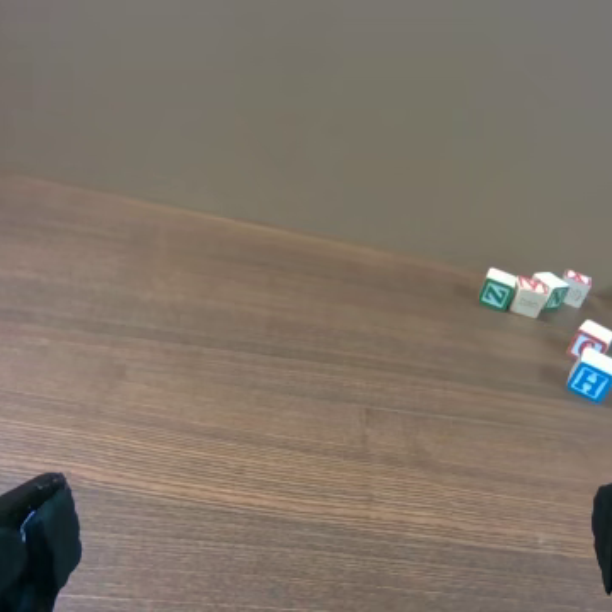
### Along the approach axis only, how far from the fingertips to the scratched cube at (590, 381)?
0.316 m

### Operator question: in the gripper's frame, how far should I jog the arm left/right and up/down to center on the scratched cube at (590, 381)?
right: 0.206 m, down: 0.186 m

